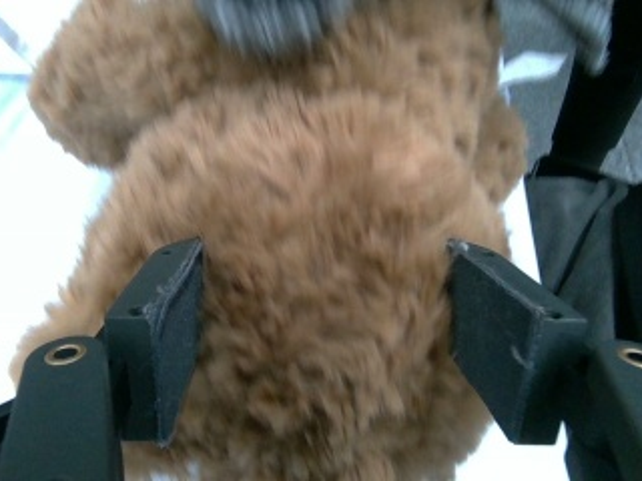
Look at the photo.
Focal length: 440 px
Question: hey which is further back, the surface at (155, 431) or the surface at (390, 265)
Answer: surface at (390, 265)

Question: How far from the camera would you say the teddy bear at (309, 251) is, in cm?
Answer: 9.0

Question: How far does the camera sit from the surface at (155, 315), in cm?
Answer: 6.4

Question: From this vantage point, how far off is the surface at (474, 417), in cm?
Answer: 9.5

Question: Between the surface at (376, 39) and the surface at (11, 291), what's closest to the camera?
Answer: surface at (376, 39)

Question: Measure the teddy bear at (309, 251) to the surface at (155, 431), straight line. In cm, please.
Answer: 4.4

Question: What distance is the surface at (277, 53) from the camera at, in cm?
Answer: 10.1

